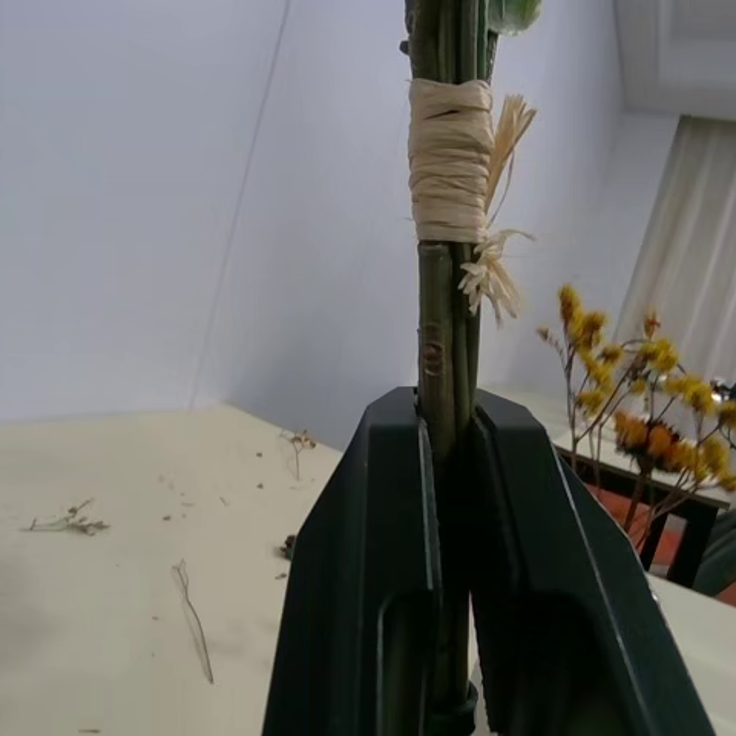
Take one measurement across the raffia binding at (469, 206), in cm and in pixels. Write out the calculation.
Physical size ≈ 3.0 cm
Opposite edges: (467, 297), (473, 81)
Apparent size = √((473 − 467)² + (297 − 81)²) = 216 px
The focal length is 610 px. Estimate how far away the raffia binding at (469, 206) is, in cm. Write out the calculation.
Distance from the camera = focal length × physical size ÷ apparent size = 610 × 3.0 ÷ 216 = 8.5 cm
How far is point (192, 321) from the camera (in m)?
0.74
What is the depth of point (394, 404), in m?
0.08
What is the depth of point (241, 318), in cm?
80.8
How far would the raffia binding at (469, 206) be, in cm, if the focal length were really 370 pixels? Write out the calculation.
Distance from the camera = focal length × physical size ÷ apparent size = 370 × 3.0 ÷ 216 = 5.1 cm
